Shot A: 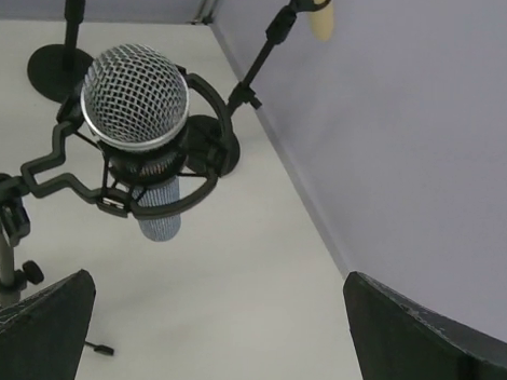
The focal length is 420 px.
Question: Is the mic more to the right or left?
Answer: left

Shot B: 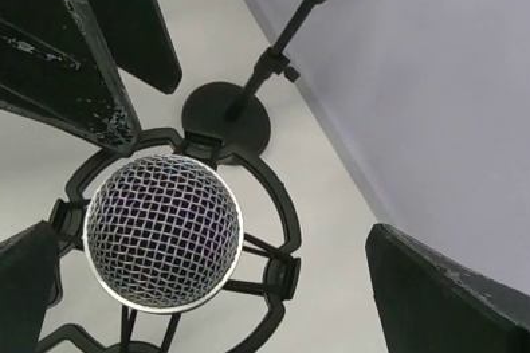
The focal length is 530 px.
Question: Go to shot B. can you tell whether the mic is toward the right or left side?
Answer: left

